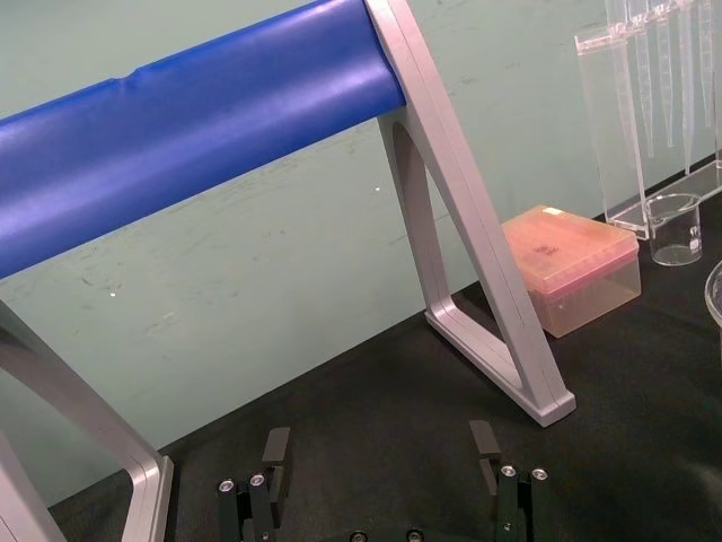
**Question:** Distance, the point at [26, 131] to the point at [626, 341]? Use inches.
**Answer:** approx. 14.0 inches

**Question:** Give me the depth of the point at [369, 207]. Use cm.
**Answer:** approx. 64.8 centimetres

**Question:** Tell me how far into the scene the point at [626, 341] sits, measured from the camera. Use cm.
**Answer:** approx. 28.6 centimetres

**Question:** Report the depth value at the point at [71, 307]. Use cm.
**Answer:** approx. 58.7 centimetres

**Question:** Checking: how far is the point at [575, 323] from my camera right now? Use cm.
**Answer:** approx. 30.8 centimetres

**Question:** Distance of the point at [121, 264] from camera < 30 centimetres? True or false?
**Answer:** false

